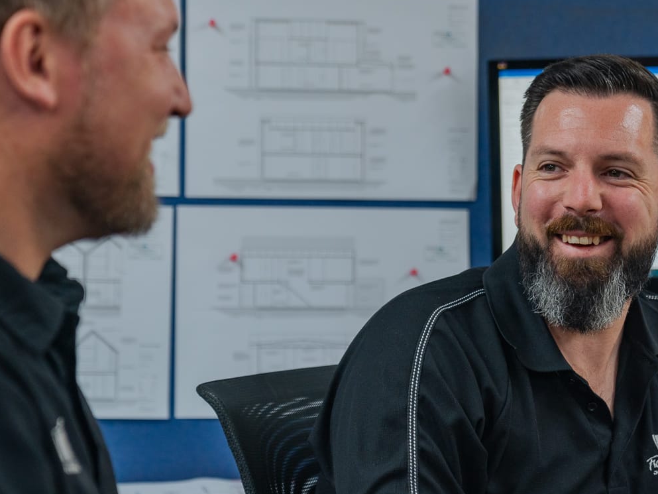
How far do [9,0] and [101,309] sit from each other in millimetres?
1404

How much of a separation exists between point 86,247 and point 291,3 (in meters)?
0.53

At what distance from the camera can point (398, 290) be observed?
2.05 meters

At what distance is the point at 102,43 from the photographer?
0.72m

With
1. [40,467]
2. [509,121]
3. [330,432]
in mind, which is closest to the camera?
[40,467]

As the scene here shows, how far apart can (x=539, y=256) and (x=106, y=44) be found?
787 mm

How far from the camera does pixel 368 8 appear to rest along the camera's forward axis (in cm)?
208

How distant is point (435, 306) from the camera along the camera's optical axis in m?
1.32

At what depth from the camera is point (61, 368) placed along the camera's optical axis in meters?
0.77

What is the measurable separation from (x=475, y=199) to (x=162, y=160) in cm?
53

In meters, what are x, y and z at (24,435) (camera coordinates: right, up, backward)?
(-0.15, -0.09, -0.60)

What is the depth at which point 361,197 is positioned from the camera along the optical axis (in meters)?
2.07

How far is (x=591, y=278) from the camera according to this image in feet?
4.50

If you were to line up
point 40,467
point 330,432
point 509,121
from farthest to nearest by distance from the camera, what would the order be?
point 509,121 → point 330,432 → point 40,467

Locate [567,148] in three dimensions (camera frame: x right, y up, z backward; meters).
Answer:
(0.28, 0.12, -1.43)

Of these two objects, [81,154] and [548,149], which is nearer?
[81,154]

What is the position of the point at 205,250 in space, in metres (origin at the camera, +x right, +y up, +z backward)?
(-0.20, -0.01, -2.06)

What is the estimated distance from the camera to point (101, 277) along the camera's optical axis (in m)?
2.05

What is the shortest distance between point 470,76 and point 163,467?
2.74 feet

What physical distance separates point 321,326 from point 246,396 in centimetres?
67

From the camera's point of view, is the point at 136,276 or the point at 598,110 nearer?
the point at 598,110

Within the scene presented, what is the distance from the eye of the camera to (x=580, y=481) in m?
1.29

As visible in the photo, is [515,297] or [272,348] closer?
[515,297]
